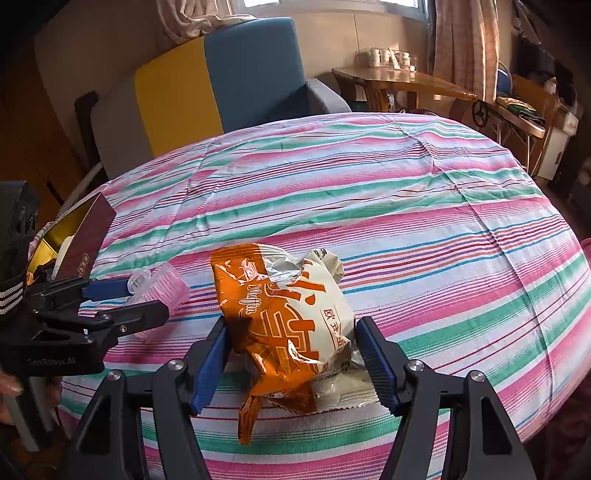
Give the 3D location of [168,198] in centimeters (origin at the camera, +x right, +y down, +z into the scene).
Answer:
(-18.7, -9.1, 29.1)

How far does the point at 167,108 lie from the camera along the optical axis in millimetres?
718

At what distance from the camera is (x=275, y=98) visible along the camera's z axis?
746mm

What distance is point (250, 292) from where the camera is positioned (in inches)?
4.29

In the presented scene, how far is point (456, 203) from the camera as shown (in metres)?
0.20

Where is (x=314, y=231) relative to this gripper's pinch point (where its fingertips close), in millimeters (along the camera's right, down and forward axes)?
(17, -61, 73)

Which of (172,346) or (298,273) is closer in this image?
(298,273)

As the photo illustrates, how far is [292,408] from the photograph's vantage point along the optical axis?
0.10 m

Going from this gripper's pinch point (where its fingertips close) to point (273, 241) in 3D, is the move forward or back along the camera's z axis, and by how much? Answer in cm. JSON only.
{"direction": "forward", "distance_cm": 7.3}

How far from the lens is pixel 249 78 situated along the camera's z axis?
0.68 metres

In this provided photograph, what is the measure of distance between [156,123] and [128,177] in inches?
24.44

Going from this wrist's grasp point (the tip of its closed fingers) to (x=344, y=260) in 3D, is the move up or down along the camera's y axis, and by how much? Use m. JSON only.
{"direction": "up", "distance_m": 0.036}

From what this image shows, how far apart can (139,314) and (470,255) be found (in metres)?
0.26

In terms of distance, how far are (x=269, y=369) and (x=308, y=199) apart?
0.608ft

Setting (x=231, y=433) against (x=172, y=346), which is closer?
(x=231, y=433)

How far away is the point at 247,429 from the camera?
0.286 feet

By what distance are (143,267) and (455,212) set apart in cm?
34.4

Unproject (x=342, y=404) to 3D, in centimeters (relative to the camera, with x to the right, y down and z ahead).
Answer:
(2.5, 7.5, 9.8)

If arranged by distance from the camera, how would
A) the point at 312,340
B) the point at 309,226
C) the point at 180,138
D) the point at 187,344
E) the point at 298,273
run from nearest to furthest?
the point at 312,340 → the point at 298,273 → the point at 187,344 → the point at 309,226 → the point at 180,138

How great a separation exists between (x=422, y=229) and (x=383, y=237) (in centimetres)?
4.2

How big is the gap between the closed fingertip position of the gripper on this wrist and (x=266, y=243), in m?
0.09

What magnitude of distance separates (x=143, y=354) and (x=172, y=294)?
0.06 metres

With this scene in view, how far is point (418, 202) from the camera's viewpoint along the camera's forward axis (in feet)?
0.68

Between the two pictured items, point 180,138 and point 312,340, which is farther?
point 180,138

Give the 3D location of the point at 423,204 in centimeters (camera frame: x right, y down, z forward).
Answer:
(13.4, -5.8, 20.5)

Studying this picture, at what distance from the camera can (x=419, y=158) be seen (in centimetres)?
25.7

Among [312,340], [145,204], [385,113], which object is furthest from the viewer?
[385,113]
